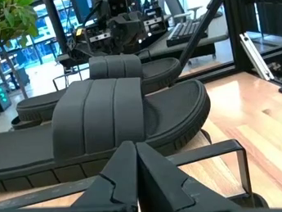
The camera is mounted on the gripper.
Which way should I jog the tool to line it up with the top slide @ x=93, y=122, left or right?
left
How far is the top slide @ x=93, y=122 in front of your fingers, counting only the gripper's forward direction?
9.6 cm
